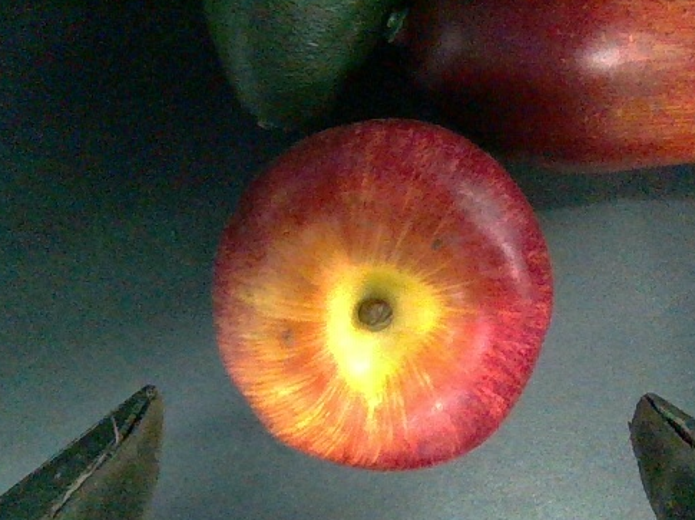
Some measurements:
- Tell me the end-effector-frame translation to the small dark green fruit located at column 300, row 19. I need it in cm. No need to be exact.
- Move 2 cm left, 6 cm up and 6 cm forward.
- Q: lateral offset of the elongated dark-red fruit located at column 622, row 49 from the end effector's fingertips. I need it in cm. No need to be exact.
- That's 5 cm right.
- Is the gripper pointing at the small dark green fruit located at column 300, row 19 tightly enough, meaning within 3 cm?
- no
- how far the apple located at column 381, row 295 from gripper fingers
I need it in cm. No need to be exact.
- Approximately 2 cm.
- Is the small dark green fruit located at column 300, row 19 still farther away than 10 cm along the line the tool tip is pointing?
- no
